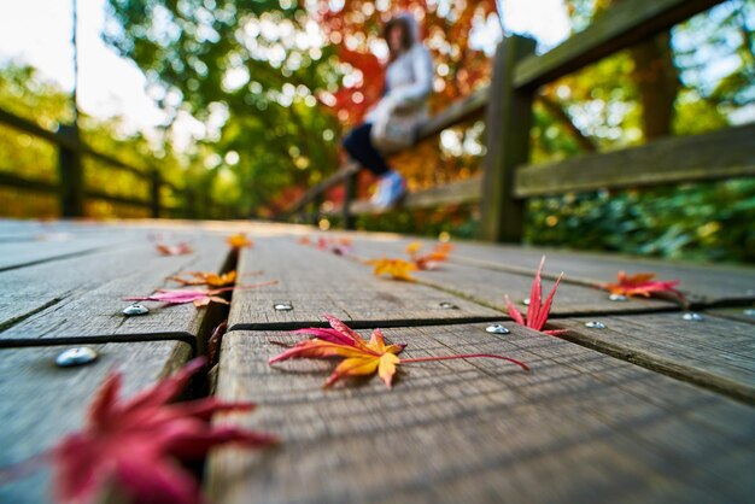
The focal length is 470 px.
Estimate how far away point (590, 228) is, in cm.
275.3
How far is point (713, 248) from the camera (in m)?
2.248
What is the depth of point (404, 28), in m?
3.233
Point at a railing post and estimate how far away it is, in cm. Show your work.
Location: (505, 144)
Edges: (498, 240), (515, 35)
Size in the image = √((515 − 498)² + (240 − 35)²) = 206 px
Real size ≈ 98.8 cm
Depth = focal length × real size ÷ size in the image = 470 × 98.8 ÷ 206 = 225.4 cm
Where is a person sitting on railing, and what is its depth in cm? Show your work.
Location: (394, 109)
Edges: (375, 205), (414, 19)
Size in the image = √((414 − 375)² + (205 − 19)²) = 190 px
Real size ≈ 129.7 cm
Depth = focal length × real size ÷ size in the image = 470 × 129.7 ÷ 190 = 320.8 cm
